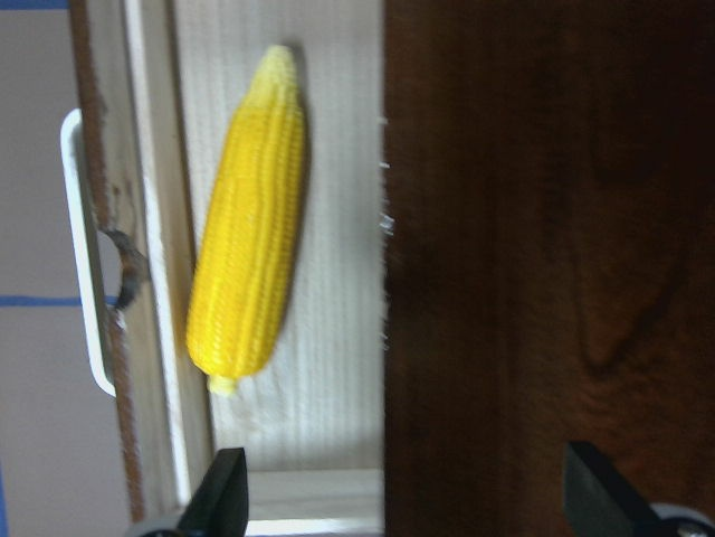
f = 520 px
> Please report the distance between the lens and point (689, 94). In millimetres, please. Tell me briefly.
Its depth is about 227mm.
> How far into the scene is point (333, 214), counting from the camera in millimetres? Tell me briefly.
Point (333, 214) sits about 288mm away.
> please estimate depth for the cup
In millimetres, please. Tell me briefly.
I don't see any cup in this image.
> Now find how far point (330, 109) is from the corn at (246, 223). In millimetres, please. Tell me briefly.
About 76mm apart.
